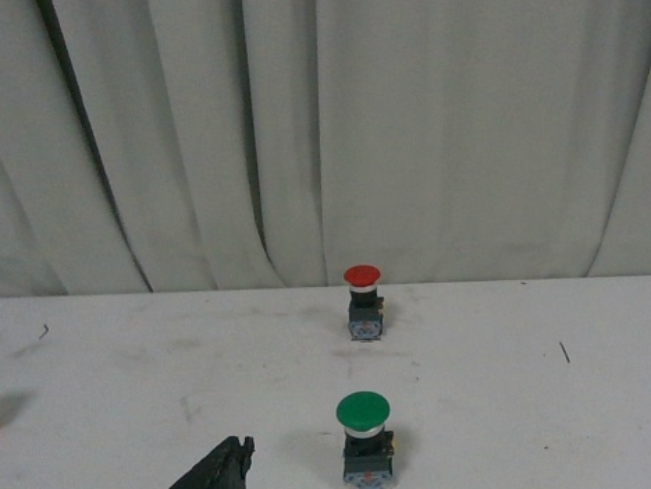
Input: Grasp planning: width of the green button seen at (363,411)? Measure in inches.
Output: 1.4 inches
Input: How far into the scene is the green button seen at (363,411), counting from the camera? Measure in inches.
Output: 15.5 inches
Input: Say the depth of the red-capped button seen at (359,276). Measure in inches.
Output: 22.7 inches
